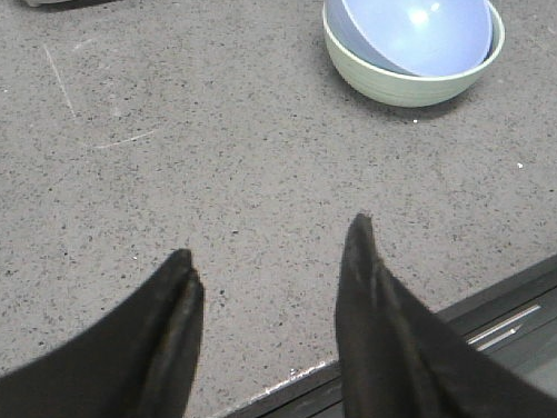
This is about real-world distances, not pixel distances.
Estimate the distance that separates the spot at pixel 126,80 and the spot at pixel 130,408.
roughly 0.389 meters
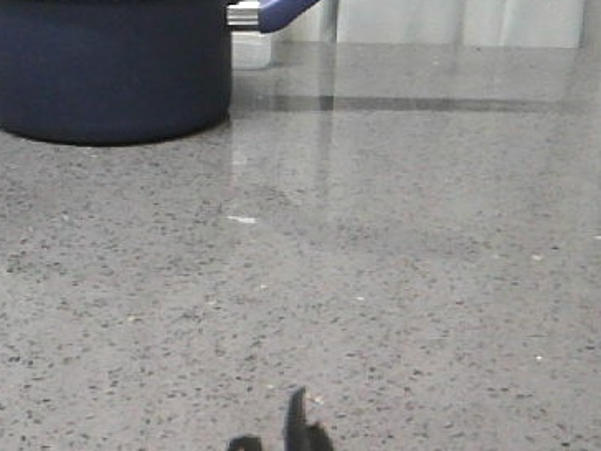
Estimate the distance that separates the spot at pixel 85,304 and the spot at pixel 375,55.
roughly 0.457 meters
